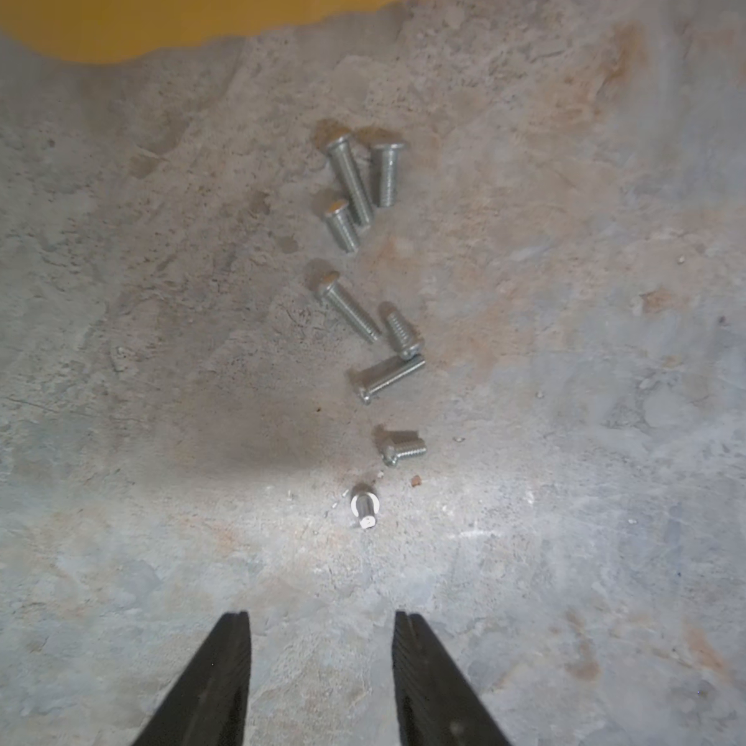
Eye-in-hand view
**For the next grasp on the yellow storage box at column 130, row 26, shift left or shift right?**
left

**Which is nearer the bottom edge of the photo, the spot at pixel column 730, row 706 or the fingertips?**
The spot at pixel column 730, row 706

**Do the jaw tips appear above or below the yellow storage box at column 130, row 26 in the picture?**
Below

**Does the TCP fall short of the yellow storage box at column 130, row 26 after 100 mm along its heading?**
No

